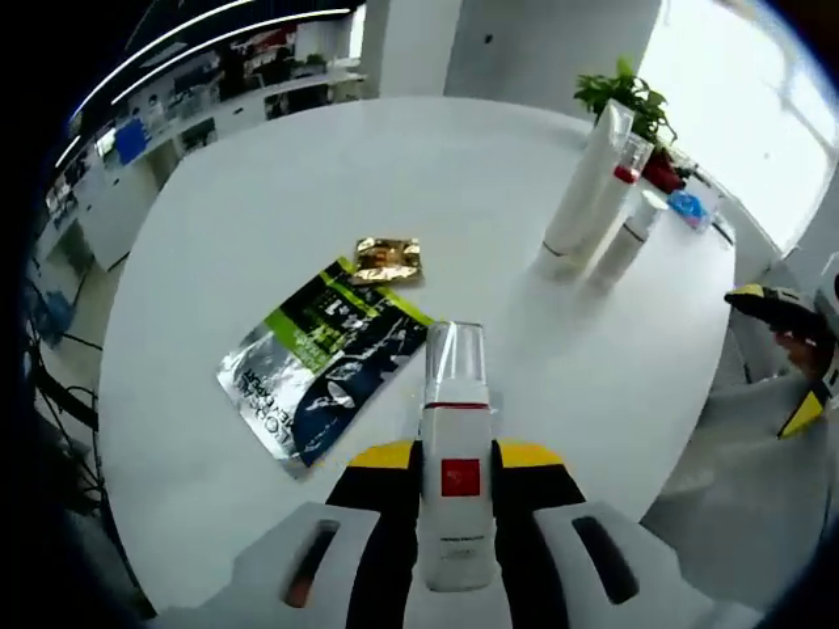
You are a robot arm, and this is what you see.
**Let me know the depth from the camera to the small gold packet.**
Its depth is about 10 inches.

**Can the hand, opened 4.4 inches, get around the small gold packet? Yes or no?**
yes

